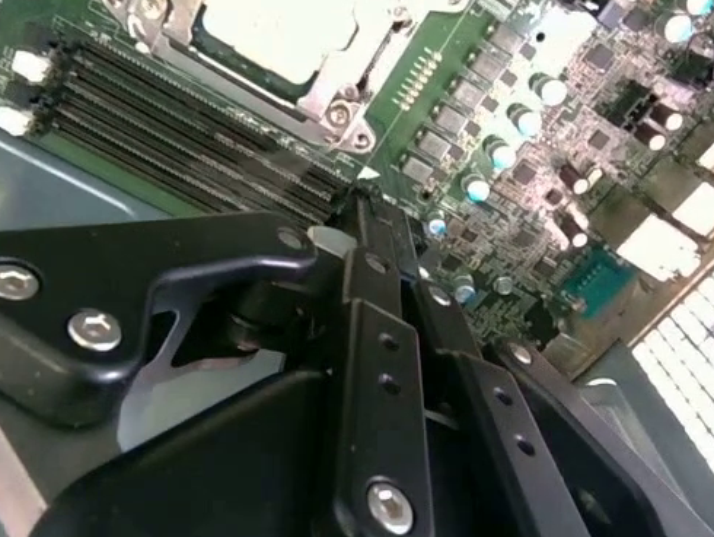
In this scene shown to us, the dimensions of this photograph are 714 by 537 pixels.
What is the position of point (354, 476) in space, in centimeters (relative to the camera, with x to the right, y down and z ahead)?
(0.0, 2.4, 6.7)

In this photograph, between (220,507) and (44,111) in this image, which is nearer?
(220,507)

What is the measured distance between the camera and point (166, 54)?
0.191m

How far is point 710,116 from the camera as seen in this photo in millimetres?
207

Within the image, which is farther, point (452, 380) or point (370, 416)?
point (452, 380)

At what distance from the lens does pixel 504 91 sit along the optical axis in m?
0.202

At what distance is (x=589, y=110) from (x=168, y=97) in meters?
0.148

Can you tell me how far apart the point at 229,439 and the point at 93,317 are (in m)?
0.024

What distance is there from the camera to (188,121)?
8.01 inches

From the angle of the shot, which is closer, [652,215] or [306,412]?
[306,412]

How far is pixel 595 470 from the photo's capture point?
0.331ft

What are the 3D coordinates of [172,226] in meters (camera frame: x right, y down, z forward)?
(-0.032, -0.007, 0.099)

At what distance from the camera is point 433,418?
0.315 ft

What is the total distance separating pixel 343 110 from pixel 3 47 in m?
0.119

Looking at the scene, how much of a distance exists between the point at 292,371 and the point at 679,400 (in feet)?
0.489

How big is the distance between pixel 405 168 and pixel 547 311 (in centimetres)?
8.4

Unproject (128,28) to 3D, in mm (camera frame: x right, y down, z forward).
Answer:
(-75, -79, 186)

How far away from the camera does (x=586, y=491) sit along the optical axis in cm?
10.1

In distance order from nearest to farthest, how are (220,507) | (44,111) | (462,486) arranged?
(220,507) < (462,486) < (44,111)

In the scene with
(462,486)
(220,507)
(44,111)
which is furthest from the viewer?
(44,111)

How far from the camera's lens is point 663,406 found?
19.0 centimetres

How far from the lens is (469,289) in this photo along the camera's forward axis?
0.234m

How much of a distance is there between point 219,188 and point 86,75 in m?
0.059
